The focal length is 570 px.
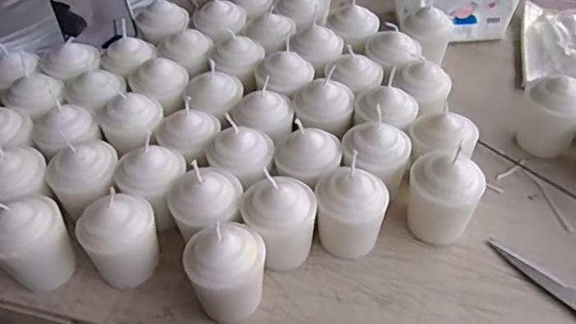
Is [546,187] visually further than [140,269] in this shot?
Yes

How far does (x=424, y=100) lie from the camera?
538mm

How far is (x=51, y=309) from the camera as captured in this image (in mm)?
447

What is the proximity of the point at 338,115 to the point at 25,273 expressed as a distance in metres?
0.290

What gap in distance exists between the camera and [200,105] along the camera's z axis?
0.533 metres

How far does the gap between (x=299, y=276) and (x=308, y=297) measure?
0.022 metres

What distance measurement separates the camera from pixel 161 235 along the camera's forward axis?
475 millimetres

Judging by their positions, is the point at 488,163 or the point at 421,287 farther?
the point at 488,163

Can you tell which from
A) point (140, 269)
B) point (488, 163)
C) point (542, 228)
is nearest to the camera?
point (140, 269)

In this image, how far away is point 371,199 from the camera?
43.6cm

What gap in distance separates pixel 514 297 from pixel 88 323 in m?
0.332

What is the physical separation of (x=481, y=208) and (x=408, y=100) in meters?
0.116

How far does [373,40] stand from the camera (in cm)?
59.0

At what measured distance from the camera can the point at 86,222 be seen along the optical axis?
42.4 cm

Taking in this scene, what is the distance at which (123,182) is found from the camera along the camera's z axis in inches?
18.21

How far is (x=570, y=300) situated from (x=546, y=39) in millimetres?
354

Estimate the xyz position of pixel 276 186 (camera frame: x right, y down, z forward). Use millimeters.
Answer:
(-8, 19, 430)

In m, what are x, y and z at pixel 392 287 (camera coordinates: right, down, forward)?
(0.082, 0.099, 0.446)

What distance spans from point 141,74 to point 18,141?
0.427 feet

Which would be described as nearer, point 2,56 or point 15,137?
point 15,137

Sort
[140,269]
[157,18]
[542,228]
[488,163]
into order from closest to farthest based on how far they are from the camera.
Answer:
1. [140,269]
2. [542,228]
3. [488,163]
4. [157,18]

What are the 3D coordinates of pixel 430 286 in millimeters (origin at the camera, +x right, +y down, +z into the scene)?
(113, 99, 447)

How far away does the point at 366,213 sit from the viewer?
432 millimetres
